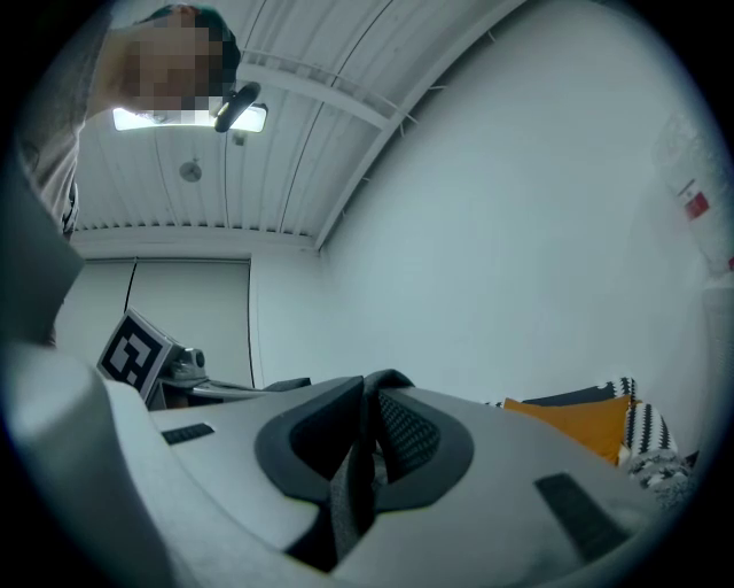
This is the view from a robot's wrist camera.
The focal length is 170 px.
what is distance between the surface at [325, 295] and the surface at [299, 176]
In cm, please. About 154.0 centimeters, straight-line.
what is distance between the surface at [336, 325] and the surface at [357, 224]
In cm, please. About 129.6 centimeters, straight-line.
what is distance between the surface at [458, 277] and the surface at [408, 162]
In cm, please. About 106.8 centimeters, straight-line.
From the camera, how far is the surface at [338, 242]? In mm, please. Roughly 2241 millimeters from the viewpoint.
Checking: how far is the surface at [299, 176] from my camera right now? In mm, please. 1625 millimeters, roughly.
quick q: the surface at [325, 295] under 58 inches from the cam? no
